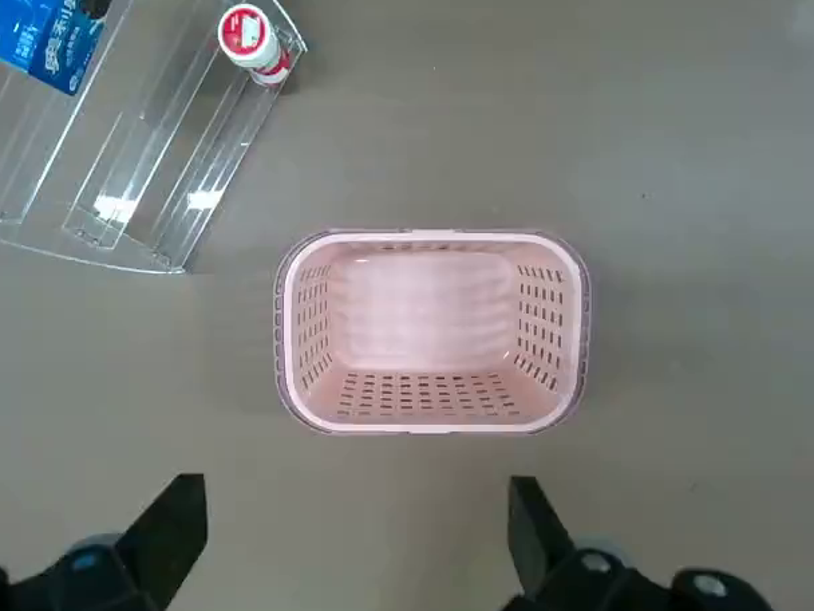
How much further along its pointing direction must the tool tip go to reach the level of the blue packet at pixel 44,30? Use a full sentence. Looking down the gripper's axis, the fingertips are behind the blue packet at pixel 44,30 by 252 millimetres.
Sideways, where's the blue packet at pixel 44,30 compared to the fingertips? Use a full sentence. The sideways correction needed to align the end effector with the blue packet at pixel 44,30 is 250 millimetres left.
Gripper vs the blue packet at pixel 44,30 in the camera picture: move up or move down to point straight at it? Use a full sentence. For the jaws to point directly at the blue packet at pixel 44,30, the camera frame direction is up.
